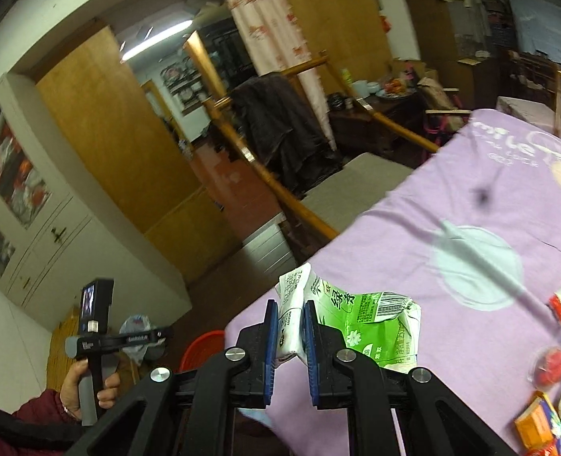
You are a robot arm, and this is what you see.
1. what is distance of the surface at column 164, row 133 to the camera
approx. 1261 mm
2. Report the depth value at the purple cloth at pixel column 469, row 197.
approx. 341 mm
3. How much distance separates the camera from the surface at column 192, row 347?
approx. 553 mm
